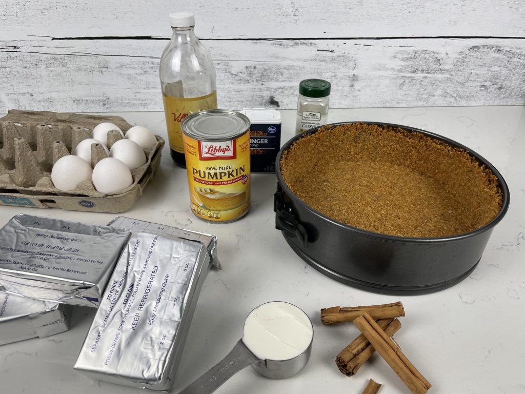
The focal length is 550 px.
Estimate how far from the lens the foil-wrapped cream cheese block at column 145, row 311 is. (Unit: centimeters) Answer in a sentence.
The camera is separated from the foil-wrapped cream cheese block at column 145, row 311 by 45.3 cm.
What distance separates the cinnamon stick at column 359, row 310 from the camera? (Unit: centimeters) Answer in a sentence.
From the viewpoint of this photo, the cinnamon stick at column 359, row 310 is 48.6 cm away.
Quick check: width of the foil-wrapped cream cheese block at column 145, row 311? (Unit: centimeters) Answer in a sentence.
The foil-wrapped cream cheese block at column 145, row 311 is roughly 7.4 cm across.
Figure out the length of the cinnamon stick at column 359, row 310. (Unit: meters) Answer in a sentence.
The actual length of the cinnamon stick at column 359, row 310 is close to 0.073 m.
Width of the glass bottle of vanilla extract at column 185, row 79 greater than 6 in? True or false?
false
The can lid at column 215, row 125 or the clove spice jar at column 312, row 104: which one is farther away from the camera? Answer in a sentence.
As for the can lid at column 215, row 125 and the clove spice jar at column 312, row 104, the farther away is the clove spice jar.
